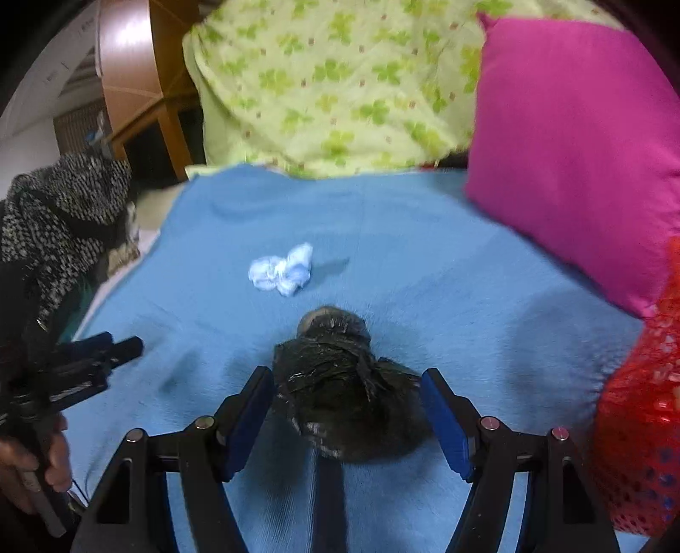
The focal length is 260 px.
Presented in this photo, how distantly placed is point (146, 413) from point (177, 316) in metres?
0.141

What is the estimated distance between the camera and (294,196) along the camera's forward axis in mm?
510

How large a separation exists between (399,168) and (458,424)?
72.4cm

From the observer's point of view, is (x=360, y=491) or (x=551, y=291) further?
(x=551, y=291)

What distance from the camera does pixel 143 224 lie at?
2.010ft

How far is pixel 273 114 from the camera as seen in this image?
0.649m

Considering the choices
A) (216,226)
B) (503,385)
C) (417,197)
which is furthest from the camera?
(216,226)

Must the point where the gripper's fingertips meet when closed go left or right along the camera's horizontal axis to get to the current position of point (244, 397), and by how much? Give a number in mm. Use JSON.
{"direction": "left", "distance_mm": 38}

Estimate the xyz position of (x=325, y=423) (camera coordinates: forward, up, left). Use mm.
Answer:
(115, -59, 9)

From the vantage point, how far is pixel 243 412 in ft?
0.263

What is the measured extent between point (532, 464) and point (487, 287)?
213mm

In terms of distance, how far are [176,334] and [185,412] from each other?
0.118 metres

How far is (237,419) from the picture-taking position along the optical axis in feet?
0.248

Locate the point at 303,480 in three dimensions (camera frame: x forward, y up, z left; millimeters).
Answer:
(141, -118, 27)

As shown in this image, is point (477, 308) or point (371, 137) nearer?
point (477, 308)

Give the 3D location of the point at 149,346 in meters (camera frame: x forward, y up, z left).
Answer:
(0.263, -0.059, 0.249)

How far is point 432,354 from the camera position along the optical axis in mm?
199

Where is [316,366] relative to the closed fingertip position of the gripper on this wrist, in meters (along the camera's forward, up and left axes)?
(0.008, 0.001, 0.016)

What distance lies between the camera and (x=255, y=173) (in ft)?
1.837

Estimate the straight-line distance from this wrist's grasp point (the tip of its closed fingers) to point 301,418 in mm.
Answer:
33

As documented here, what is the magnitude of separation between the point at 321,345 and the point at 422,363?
9.1cm

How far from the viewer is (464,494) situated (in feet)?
0.385

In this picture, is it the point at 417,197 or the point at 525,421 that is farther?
the point at 417,197

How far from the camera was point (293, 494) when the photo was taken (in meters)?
0.134

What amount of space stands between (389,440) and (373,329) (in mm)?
118

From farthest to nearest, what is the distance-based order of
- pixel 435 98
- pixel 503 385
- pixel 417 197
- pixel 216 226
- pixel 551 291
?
pixel 435 98 → pixel 216 226 → pixel 417 197 → pixel 551 291 → pixel 503 385

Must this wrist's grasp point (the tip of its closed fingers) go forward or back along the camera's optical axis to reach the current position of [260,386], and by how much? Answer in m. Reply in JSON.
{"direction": "back", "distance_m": 0.032}
